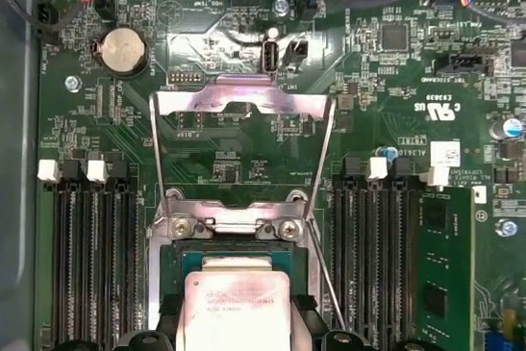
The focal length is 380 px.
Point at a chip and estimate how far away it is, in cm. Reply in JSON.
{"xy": [394, 40], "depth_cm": 17.2}
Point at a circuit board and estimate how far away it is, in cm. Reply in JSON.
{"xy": [420, 74], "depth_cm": 17.1}
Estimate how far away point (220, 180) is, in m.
0.171
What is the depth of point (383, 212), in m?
0.166
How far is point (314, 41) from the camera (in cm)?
17.3
